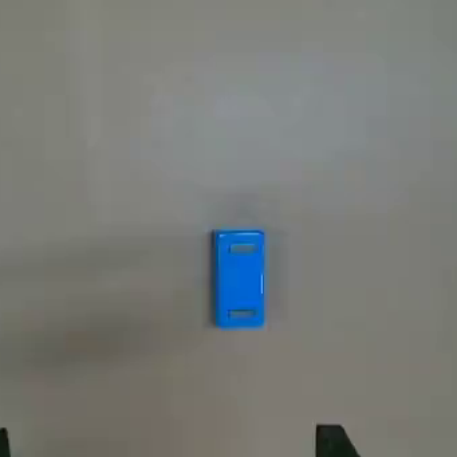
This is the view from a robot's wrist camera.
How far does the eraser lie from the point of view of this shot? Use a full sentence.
The distance from the camera to the eraser is 22.4 inches.

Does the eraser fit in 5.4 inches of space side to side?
yes

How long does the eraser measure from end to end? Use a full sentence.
The maximum extent of the eraser is roughly 4.4 inches.

